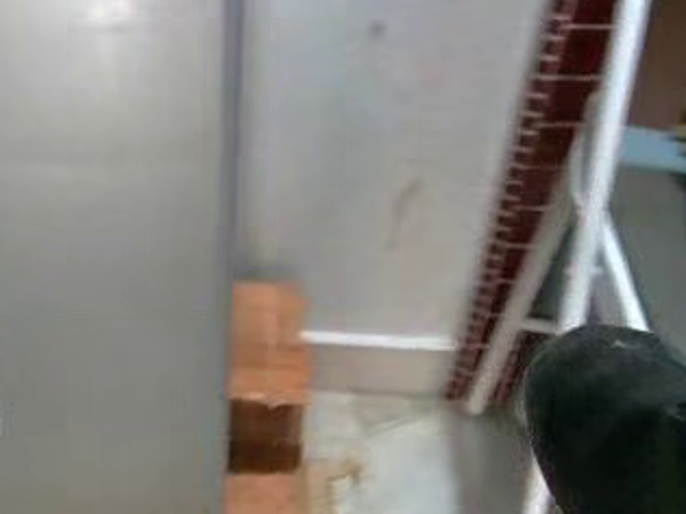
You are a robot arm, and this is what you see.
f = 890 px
1. Tell me how far into the scene pixel (573, 53) sits, measured from the camera. Tell me briefly.
It's roughly 91.1 cm from the lens.
2. How far is pixel (290, 140) from where the picture was taken? Tell me briefly.
Depth: 96.3 cm.
3. Pixel (523, 14) farther than pixel (92, 255) by? Tell me briefly.
Around 42.9 cm deeper.
4. How much distance separates the camera from pixel (403, 247)? Tell me briefly.
Looks like 104.8 cm.
5. the depth at pixel (480, 351)? Tell me briefly.
111.0 cm from the camera.
6. Along the viewing direction, how far away is pixel (51, 59)? Tell me briefly.
It's roughly 42.6 cm from the lens.
7. Can you measure pixel (480, 351) to pixel (51, 59)? Tell me briefly.
It's about 78.0 cm.
